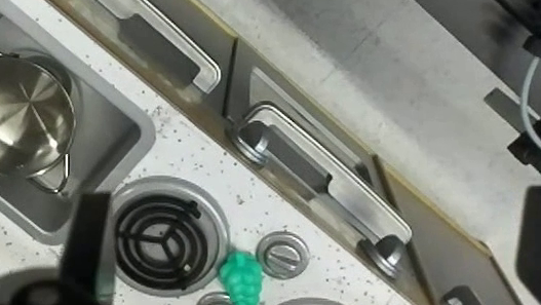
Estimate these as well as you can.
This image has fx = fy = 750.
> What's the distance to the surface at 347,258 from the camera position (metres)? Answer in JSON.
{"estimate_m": 0.78}
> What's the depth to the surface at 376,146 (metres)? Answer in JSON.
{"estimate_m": 1.38}
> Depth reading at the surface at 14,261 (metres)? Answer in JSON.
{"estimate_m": 0.79}
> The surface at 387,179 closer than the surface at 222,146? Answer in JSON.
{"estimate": false}
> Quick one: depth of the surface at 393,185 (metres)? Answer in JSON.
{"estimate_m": 1.23}
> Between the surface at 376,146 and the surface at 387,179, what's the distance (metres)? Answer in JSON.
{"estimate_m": 0.14}
